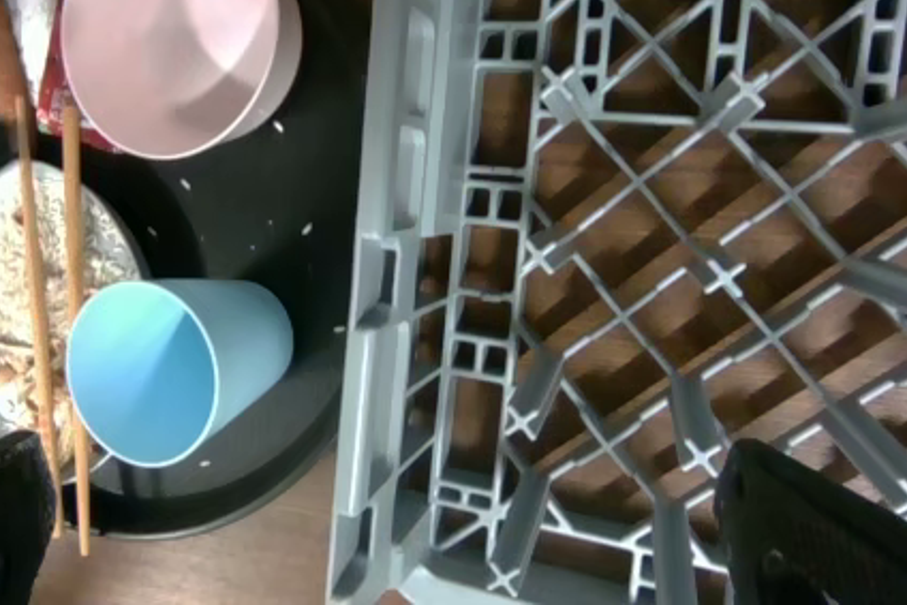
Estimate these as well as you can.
| lateral correction for the bowl at column 178, row 30 | left |
| remaining stroke from the gripper tips to the bowl at column 178, row 30 (centimetres) | 30.6 |
